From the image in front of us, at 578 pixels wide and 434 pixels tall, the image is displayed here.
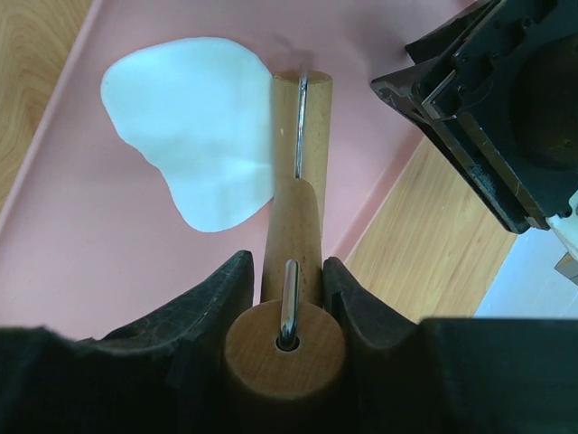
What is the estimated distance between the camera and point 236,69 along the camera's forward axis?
19.4 cm

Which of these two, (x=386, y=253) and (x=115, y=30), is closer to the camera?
(x=115, y=30)

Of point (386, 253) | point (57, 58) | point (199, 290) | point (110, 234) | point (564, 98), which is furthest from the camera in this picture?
point (386, 253)

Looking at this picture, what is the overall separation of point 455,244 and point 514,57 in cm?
29.6

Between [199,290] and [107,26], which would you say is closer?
[199,290]

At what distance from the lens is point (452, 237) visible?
0.412m

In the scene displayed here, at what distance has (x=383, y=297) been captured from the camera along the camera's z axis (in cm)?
39.3

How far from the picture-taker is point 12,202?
0.175m

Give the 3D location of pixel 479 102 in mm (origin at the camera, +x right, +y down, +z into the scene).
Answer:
(80, -48, 158)

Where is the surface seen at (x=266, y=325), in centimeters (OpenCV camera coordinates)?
(-0.5, 2.4, 8.5)

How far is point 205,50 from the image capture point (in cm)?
18.2

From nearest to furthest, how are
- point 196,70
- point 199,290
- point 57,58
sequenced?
1. point 199,290
2. point 57,58
3. point 196,70

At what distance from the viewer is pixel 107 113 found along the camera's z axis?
17.7 centimetres

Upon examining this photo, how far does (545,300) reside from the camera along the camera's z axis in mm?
496

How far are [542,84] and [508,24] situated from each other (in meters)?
0.033

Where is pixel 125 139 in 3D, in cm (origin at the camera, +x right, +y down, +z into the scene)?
(-7.7, -3.7, 18.5)

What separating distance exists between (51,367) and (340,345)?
5.7cm

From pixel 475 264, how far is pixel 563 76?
0.379 metres

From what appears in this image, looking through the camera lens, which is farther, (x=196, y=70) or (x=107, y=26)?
(x=196, y=70)

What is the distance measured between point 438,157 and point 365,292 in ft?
0.859

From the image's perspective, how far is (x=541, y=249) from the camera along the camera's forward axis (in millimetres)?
501

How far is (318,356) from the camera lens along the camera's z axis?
78 mm

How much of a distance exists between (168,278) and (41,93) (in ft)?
0.396
